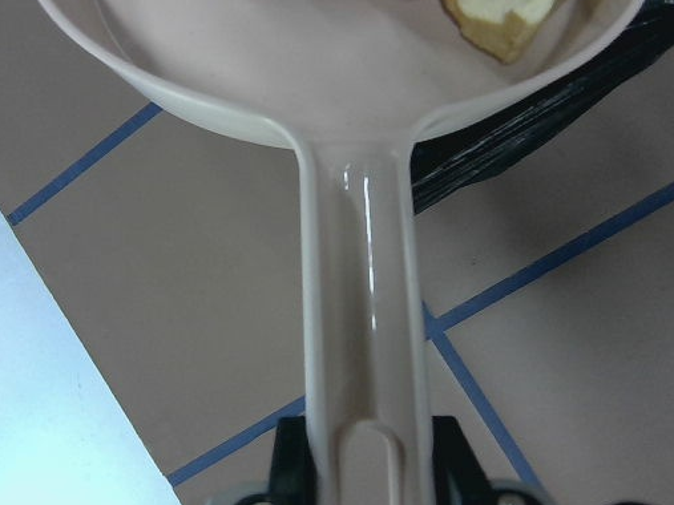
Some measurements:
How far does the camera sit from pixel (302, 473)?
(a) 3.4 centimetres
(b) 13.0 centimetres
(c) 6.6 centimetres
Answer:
b
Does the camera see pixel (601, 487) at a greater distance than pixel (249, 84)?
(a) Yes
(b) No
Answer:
a
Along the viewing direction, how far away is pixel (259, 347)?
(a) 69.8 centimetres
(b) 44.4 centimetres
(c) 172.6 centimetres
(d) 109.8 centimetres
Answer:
b
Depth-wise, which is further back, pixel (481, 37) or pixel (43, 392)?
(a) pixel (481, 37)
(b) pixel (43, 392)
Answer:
b
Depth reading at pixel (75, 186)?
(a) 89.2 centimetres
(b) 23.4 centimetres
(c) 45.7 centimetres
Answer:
c
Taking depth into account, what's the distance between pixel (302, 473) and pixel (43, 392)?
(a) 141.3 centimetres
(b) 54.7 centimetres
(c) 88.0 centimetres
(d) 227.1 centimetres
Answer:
a
